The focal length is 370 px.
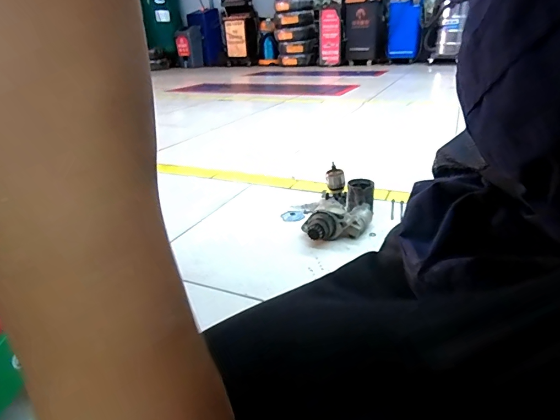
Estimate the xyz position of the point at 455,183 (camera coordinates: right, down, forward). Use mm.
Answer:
(173, -26, 355)

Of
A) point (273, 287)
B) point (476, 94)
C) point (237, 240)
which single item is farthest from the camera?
point (237, 240)

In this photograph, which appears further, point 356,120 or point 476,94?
point 356,120

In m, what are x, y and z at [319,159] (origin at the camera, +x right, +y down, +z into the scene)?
(0.301, -0.379, 2.775)

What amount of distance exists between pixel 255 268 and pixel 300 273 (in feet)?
0.34

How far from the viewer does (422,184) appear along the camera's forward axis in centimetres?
38.8

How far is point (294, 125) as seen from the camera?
2.79 meters

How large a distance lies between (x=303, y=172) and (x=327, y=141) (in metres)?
0.31

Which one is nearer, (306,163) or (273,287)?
(273,287)

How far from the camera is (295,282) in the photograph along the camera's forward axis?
0.76 meters

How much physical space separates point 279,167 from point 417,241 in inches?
92.36

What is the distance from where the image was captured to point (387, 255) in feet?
1.34

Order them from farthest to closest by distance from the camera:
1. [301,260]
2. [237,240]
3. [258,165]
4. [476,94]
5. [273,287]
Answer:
[258,165], [237,240], [301,260], [273,287], [476,94]

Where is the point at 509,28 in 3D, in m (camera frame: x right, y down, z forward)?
(0.106, -0.084, 0.167)

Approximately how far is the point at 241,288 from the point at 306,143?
214.8 centimetres

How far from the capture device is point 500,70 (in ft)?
0.60

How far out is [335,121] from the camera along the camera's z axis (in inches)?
107.90

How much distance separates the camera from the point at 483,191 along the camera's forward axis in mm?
327

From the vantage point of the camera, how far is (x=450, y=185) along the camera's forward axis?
0.36 metres

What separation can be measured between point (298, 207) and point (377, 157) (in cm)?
197.7

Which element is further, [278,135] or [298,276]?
[278,135]

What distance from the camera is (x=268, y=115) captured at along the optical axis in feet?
9.13

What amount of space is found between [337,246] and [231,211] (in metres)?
0.37
